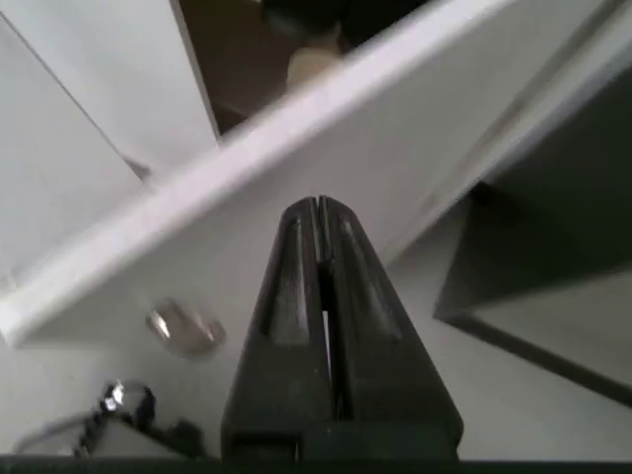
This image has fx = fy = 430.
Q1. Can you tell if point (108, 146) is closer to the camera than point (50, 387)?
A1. Nope

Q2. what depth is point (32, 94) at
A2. Point (32, 94) sits about 101.2 centimetres away.

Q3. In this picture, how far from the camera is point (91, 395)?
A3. 84.5 centimetres, roughly.

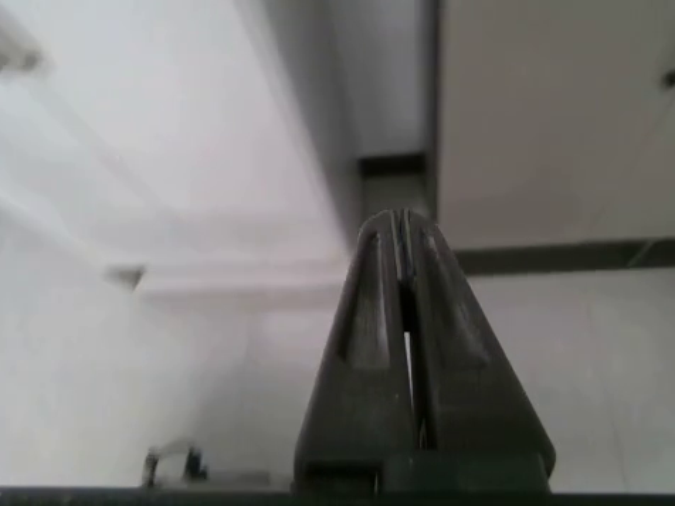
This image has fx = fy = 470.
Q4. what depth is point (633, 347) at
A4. Point (633, 347) sits about 89.1 centimetres away.

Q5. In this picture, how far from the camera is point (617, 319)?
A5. 91.4 centimetres, roughly.

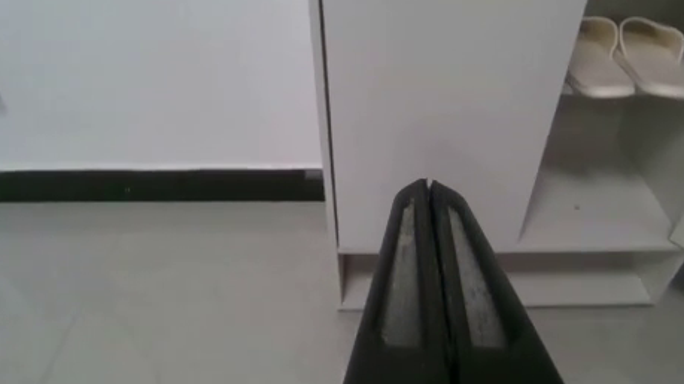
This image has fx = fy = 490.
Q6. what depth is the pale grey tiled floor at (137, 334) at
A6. The pale grey tiled floor at (137, 334) sits about 75.5 centimetres away.

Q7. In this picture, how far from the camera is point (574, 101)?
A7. 83.2 centimetres, roughly.

